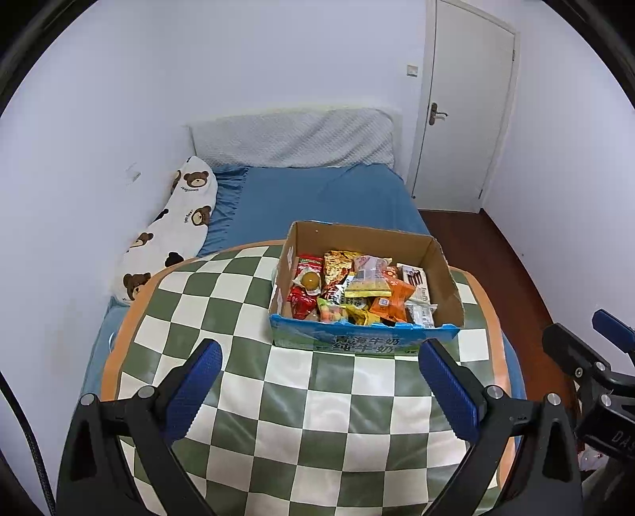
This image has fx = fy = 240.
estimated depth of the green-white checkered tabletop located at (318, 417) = 14.6in.
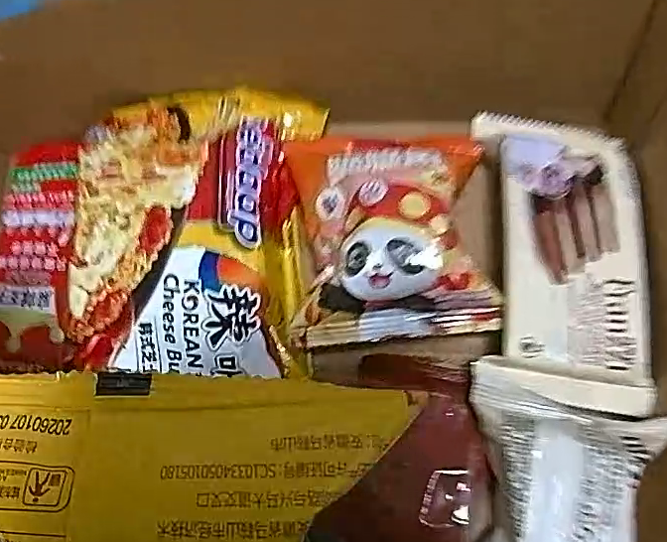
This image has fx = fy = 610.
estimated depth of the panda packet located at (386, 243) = 8.8in.
